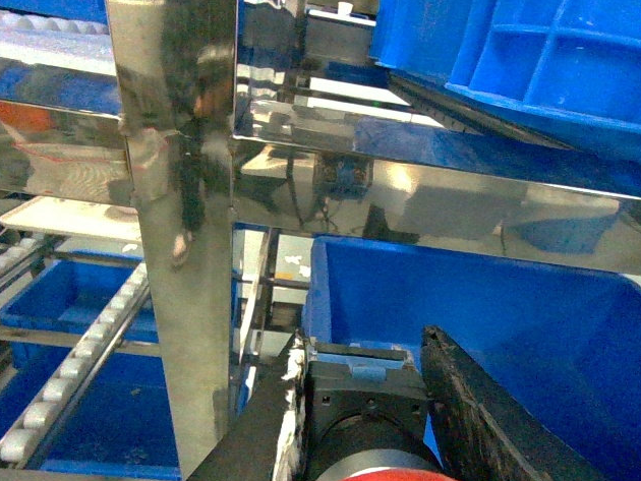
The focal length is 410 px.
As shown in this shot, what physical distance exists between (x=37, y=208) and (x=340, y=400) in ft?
3.400

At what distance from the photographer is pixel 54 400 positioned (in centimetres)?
49.2

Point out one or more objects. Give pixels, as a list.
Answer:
- shelf post (183, 231)
- bin (524, 333)
- red button (388, 478)

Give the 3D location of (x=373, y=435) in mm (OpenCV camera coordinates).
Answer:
(10, 37, 77)

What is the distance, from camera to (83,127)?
0.143 m

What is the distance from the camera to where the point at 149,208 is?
16.1cm

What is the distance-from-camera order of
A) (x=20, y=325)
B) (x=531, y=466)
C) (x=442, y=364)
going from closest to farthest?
(x=531, y=466), (x=442, y=364), (x=20, y=325)

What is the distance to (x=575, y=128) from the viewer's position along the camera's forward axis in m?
0.138

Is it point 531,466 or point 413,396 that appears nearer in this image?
point 531,466

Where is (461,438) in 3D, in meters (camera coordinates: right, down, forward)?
(0.027, 0.038, 0.076)

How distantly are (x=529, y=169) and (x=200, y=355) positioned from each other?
17.5 cm

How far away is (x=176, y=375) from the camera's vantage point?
22.2cm

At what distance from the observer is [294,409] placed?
72 millimetres

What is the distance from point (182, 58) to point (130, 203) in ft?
0.200

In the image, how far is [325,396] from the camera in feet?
0.265

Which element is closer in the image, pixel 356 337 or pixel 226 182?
pixel 226 182

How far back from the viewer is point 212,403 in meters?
0.237

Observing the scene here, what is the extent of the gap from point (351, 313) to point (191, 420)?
38.5 cm
